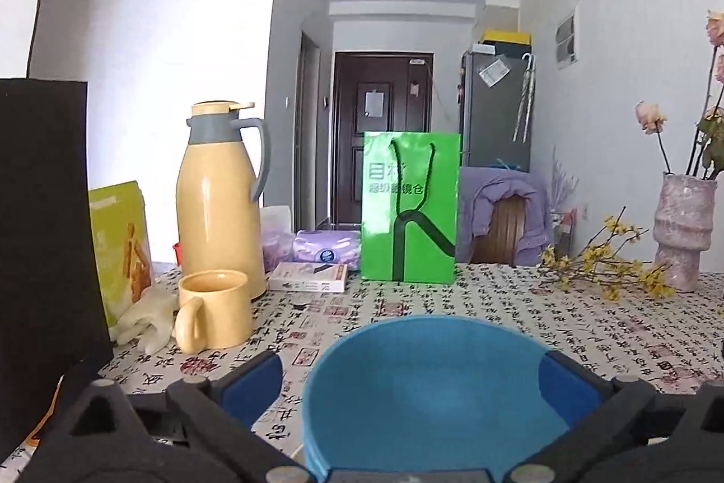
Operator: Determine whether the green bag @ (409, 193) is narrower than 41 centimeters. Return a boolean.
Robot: true
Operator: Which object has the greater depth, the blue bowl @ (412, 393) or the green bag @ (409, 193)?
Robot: green bag
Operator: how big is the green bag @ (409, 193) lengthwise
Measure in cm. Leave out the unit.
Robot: 26.8
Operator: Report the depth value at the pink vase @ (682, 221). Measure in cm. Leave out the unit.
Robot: 71.1
